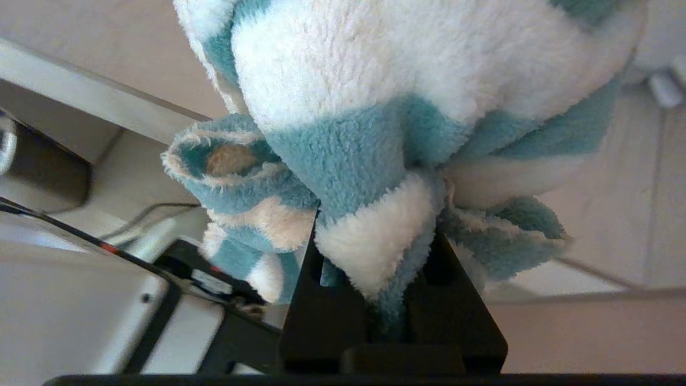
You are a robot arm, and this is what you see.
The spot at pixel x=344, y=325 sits 7 cm from the camera.
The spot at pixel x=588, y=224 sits 37 cm from the camera.
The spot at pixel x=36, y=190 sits 112 cm from the camera.
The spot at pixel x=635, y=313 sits 38 cm from the camera.
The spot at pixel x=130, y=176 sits 128 cm from the camera.
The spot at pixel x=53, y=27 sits 39 cm from the camera.
